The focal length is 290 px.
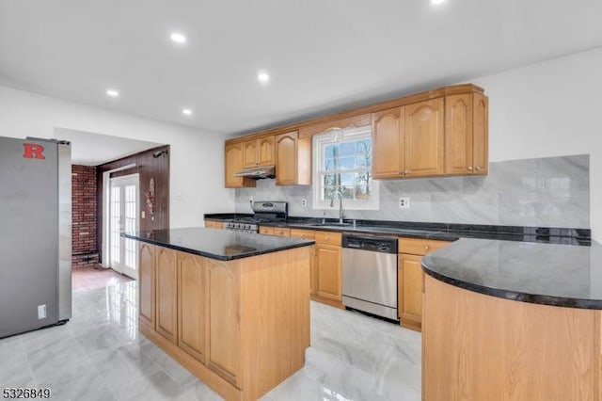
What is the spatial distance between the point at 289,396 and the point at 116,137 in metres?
3.84

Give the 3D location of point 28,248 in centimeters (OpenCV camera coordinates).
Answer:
(-256, 46, 271)

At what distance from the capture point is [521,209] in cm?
262

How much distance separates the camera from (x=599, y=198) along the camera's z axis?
2289 mm

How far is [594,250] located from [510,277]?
3.65 feet

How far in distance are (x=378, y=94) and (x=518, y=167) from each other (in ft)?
5.09

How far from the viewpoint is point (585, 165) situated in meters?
2.35

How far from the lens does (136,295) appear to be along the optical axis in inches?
152

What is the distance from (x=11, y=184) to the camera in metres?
2.63

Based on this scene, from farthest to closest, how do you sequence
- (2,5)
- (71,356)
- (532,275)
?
1. (71,356)
2. (2,5)
3. (532,275)

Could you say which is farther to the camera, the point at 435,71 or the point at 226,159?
the point at 226,159

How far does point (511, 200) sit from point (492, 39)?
4.63 feet

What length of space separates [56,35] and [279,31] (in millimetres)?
1616

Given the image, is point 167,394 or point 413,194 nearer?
point 167,394

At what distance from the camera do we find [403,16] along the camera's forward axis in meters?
1.89

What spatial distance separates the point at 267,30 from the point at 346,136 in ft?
6.48

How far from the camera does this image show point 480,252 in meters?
1.52

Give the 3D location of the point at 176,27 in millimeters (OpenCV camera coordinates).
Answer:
(-874, -1210, 2025)

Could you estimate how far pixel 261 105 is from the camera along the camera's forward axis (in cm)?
369

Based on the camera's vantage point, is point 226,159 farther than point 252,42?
Yes

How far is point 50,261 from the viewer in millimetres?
2830

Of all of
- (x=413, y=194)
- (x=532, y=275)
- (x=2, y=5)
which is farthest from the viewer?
(x=413, y=194)

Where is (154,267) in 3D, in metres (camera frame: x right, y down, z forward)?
(-1.23, 0.57, 2.43)
